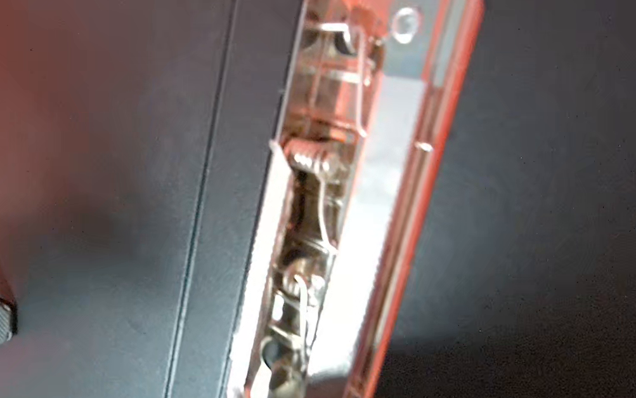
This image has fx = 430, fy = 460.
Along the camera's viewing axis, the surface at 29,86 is 14.4 centimetres out.
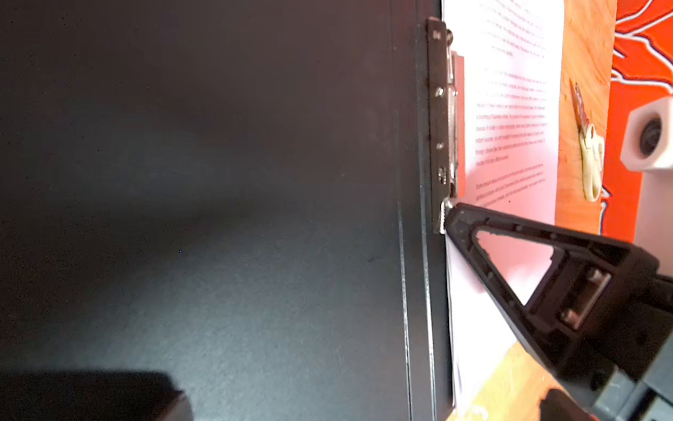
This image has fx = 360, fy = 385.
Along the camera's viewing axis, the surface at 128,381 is 8.9 centimetres out.
